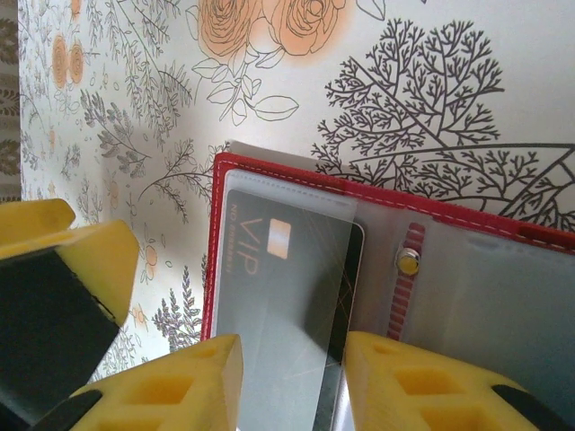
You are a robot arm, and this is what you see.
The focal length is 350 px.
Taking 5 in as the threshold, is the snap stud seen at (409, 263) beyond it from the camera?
no
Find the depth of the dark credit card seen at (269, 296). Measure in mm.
121 mm
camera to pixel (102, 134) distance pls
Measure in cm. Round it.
22 cm
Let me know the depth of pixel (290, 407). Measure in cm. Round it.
12 cm
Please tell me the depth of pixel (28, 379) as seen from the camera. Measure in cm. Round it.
10 cm
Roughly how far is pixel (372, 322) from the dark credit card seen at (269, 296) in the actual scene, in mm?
39 mm
